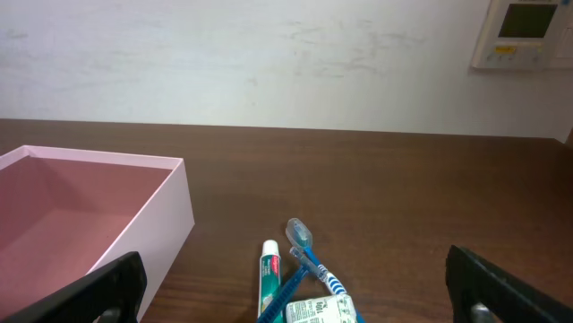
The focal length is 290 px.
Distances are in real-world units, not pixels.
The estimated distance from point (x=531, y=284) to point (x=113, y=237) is 0.452 m.
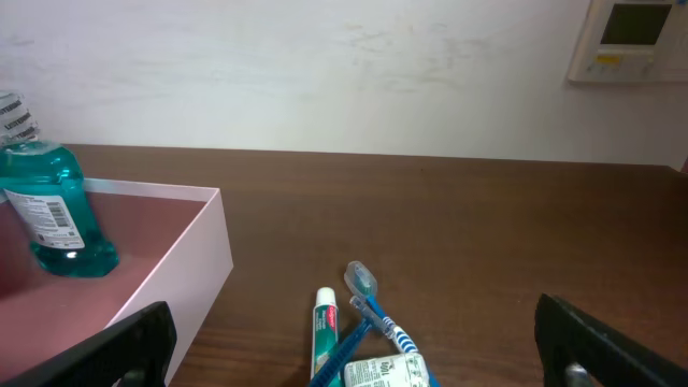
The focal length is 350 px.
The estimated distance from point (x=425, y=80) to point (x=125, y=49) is 0.485 m.
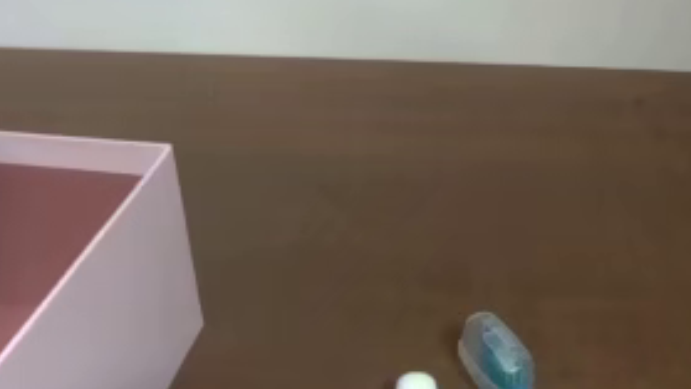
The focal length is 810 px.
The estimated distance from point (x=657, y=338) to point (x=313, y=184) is 0.214 m.
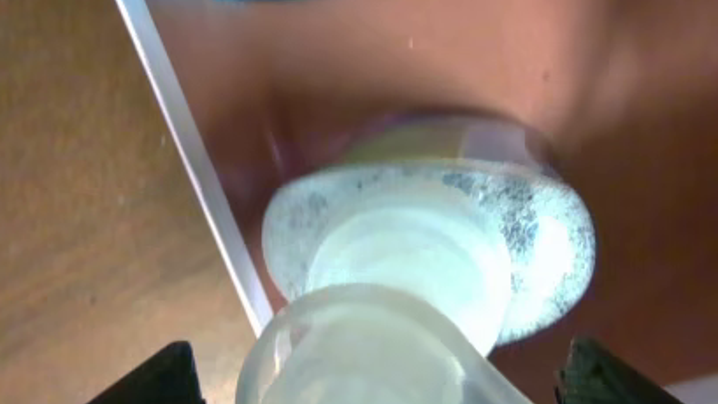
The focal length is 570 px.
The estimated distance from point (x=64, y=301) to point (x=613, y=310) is 0.252 m.
